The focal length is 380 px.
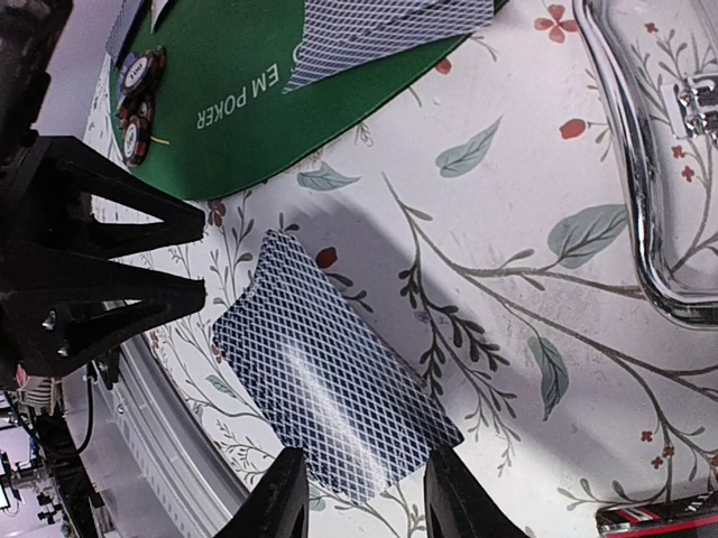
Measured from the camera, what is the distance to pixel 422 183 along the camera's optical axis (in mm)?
124

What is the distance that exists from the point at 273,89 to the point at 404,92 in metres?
0.069

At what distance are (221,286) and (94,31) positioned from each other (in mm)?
439

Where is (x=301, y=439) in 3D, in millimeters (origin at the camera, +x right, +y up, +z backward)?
(-22, -64, -132)

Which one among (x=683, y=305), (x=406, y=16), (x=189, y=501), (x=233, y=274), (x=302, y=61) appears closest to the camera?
(x=683, y=305)

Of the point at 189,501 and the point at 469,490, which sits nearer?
the point at 469,490

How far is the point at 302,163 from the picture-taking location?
155 millimetres

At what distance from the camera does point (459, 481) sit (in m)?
0.071

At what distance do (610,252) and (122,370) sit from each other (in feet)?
1.262

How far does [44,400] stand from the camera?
57.9 cm

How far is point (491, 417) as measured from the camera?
0.114 m

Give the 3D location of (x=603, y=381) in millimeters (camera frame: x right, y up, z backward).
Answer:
(70, -33, -93)

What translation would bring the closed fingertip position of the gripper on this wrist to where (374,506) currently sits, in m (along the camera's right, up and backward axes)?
(0.004, -0.051, -0.050)

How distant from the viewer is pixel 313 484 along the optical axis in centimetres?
16.4

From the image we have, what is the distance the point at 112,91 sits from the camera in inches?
11.93

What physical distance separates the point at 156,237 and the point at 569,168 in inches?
6.71

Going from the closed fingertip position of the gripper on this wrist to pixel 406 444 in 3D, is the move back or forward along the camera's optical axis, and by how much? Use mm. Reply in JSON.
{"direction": "forward", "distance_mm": 21}

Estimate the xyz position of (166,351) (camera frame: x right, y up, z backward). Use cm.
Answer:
(-13.8, -6.0, -24.3)

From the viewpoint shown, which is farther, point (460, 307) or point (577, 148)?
point (460, 307)

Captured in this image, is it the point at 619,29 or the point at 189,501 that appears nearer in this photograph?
the point at 619,29

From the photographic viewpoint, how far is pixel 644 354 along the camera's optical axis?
0.086 m

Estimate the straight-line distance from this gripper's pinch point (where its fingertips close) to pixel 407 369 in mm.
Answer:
39

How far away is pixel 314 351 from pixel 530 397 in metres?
0.075

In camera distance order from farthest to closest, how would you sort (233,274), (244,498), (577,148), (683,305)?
(244,498) > (233,274) > (577,148) > (683,305)

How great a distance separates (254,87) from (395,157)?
0.090m

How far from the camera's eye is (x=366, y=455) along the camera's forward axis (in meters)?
0.119

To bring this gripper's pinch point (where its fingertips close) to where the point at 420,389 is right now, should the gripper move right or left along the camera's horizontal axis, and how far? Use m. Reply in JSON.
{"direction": "right", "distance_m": 0.018}
